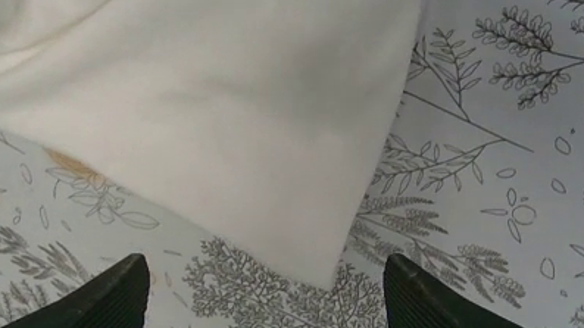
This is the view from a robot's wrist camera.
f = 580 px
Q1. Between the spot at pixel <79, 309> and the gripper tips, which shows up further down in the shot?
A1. The spot at pixel <79, 309>

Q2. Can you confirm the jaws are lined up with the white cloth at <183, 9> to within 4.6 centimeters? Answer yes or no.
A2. Yes

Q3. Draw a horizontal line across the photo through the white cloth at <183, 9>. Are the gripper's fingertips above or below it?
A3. Below

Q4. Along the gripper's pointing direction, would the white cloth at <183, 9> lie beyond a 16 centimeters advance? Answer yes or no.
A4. No

